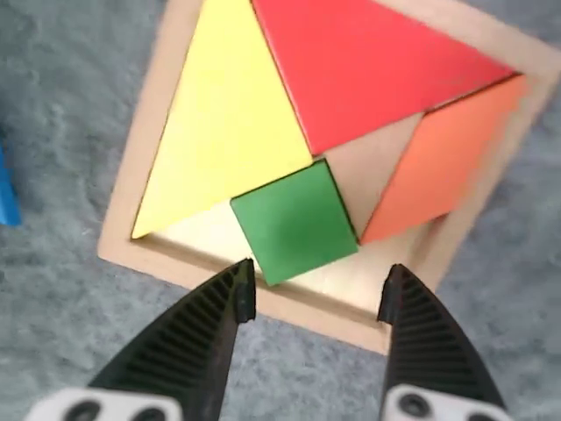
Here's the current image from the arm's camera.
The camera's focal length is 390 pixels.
the point at column 10, row 67 camera distance = 5 in
the point at column 335, row 263 camera distance = 6 in
the point at column 501, row 46 camera distance = 5 in
the wooden tray at pixel column 144, row 149 camera distance = 5 in
